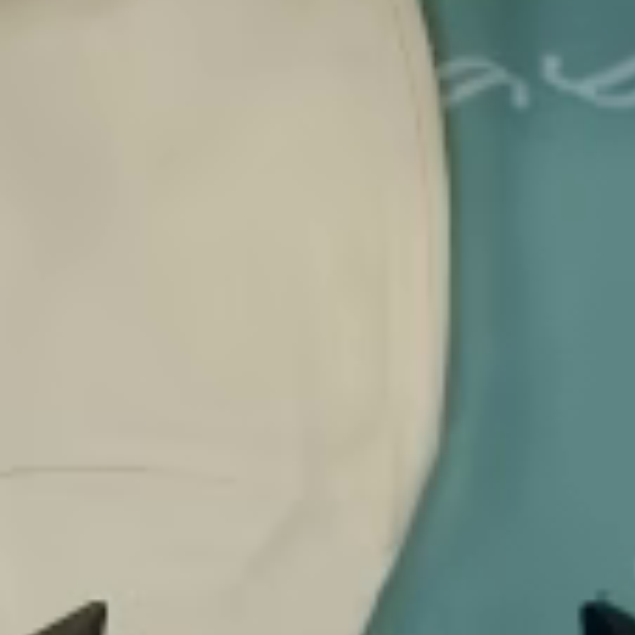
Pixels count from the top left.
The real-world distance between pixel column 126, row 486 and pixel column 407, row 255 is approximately 10 cm.
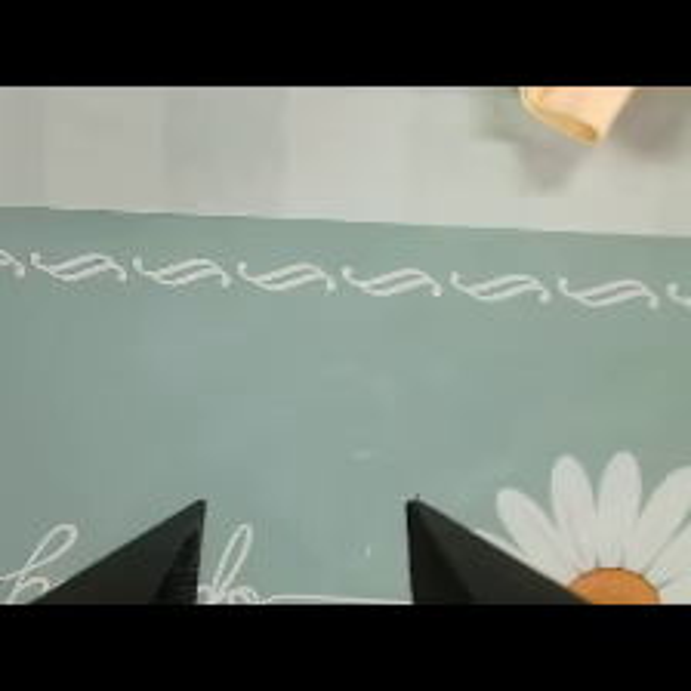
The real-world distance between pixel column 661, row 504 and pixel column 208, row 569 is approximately 17 cm.
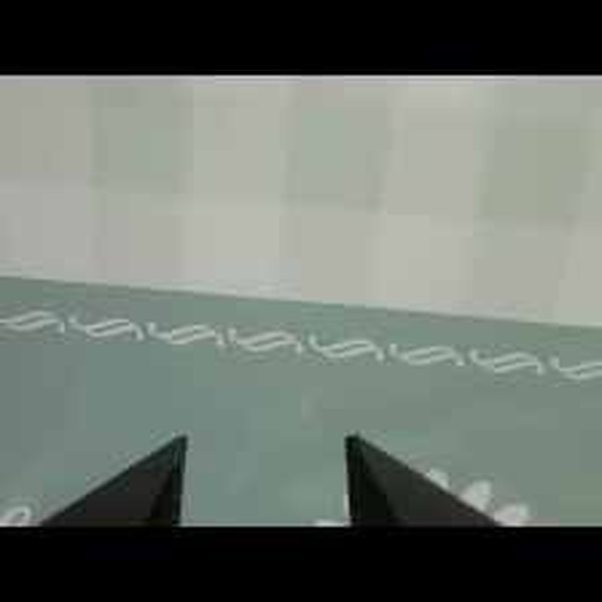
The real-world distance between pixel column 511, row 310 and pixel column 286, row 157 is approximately 12 cm.
